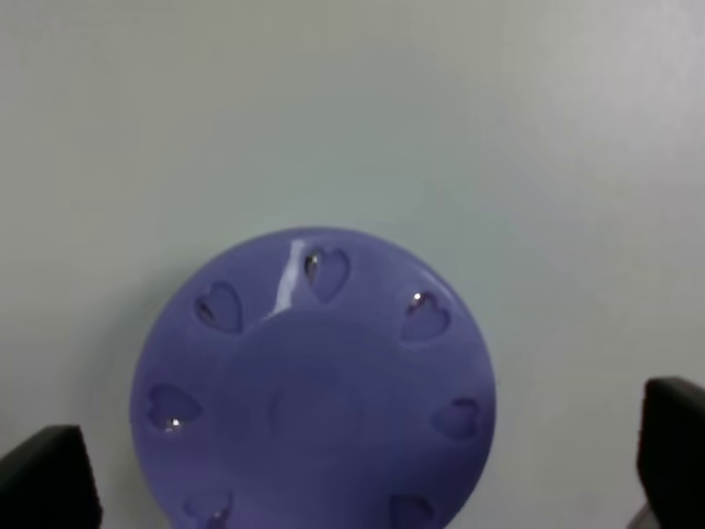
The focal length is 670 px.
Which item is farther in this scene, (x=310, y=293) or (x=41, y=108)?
(x=41, y=108)

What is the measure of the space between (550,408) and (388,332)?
8.2 centimetres

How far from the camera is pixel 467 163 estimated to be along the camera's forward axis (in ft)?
0.618

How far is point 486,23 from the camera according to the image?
0.187 meters

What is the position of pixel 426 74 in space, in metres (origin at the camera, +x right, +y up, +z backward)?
(0.021, 0.052, -0.187)

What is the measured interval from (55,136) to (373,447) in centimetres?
11.9

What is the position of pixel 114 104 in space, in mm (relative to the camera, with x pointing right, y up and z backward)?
(-64, 42, -182)

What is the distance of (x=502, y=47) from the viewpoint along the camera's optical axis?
187 mm

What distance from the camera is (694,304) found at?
0.633 ft

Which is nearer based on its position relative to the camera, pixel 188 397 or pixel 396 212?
pixel 188 397

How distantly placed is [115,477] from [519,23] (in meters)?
0.168

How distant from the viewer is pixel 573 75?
188mm

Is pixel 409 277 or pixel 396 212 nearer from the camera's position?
pixel 409 277

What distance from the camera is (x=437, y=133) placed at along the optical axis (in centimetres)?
18.8

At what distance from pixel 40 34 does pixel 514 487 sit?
0.181 meters

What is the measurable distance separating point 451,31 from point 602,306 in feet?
0.290

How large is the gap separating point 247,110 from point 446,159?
57 mm

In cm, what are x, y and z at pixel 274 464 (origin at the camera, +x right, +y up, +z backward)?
(-1.5, -4.1, -13.5)

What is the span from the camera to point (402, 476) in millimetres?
136

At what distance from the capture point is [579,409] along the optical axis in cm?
19.3

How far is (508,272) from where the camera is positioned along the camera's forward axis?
19.0 centimetres
